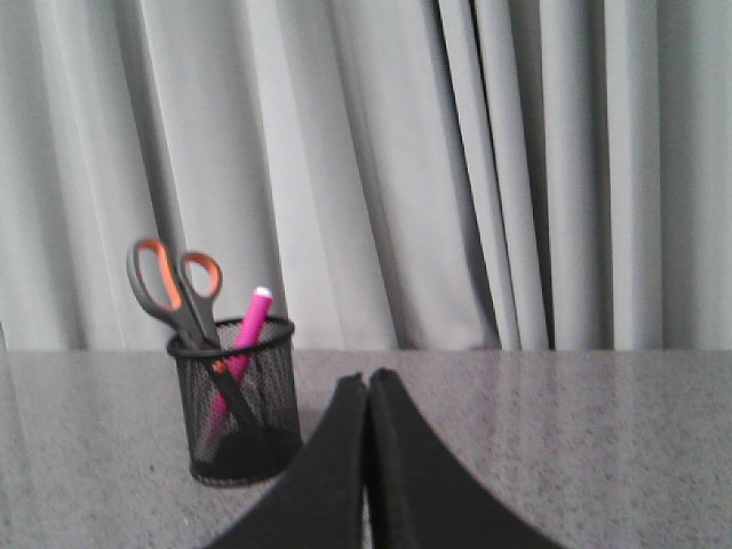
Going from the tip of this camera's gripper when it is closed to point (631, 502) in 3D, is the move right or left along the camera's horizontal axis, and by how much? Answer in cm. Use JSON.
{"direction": "right", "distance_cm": 14.9}

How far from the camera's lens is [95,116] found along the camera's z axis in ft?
2.191

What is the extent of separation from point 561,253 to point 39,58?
701 mm

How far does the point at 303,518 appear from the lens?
0.217 feet

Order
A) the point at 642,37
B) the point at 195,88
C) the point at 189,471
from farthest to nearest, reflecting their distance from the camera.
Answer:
1. the point at 195,88
2. the point at 642,37
3. the point at 189,471

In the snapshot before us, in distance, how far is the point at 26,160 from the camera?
2.424ft

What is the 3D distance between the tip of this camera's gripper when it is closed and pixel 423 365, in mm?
469

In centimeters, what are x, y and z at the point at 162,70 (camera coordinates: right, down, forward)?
(-23.3, -21.6, 63.5)

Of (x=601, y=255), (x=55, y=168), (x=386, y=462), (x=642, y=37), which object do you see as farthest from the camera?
(x=55, y=168)

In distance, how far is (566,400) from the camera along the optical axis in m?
0.468

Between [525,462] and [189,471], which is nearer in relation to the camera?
[525,462]

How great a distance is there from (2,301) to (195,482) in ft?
1.802

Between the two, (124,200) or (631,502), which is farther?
(124,200)

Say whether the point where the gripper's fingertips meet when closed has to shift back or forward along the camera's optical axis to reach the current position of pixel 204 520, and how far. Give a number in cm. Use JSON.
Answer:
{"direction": "forward", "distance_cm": 22.8}

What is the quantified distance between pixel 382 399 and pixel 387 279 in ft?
1.852

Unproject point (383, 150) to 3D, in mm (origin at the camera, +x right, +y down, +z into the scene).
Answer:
(15, -129, 641)

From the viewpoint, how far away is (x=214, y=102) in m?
0.656

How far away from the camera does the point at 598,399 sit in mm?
465

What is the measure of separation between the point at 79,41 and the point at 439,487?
0.734 metres

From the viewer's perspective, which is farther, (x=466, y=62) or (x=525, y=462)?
(x=466, y=62)

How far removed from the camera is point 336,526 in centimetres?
6.4

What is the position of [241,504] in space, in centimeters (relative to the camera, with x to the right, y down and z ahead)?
(-8.2, 15.4, 36.0)

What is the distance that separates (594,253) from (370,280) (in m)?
0.243

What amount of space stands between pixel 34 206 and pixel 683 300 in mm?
794

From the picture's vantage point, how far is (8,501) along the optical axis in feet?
1.272

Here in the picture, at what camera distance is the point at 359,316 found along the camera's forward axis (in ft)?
2.117

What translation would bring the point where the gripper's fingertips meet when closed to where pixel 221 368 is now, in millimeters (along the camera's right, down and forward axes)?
(-99, 38, 254)
